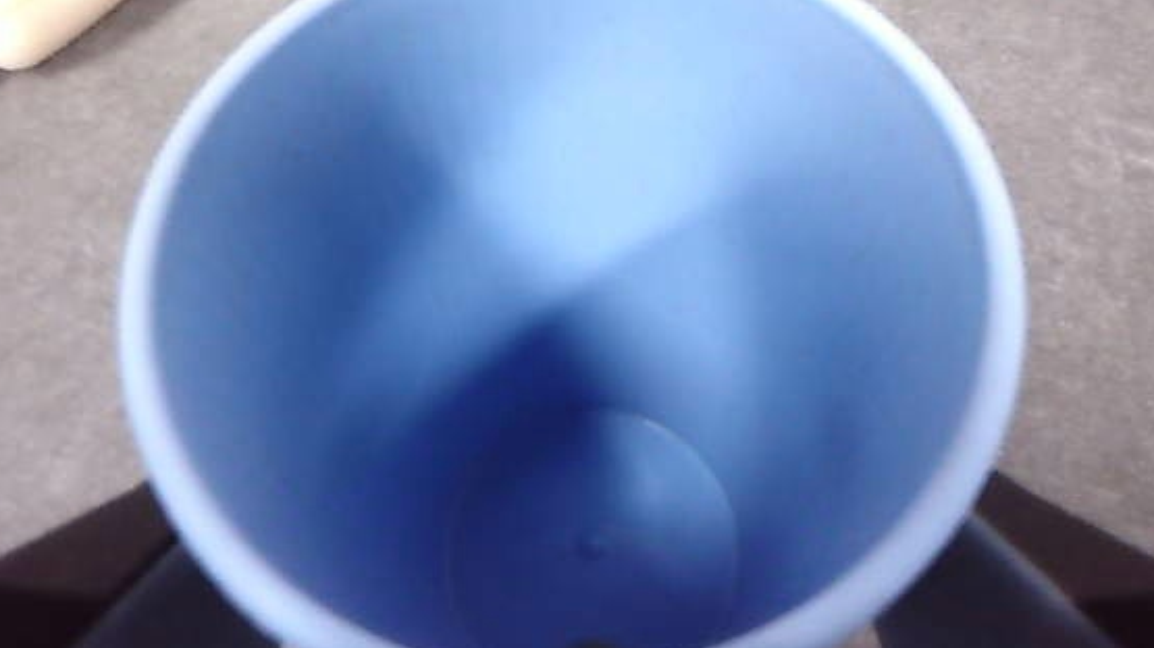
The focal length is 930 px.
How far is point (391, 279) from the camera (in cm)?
12.0
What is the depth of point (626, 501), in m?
0.152
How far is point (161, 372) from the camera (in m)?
0.076
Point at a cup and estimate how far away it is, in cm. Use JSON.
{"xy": [572, 275], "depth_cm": 13.7}
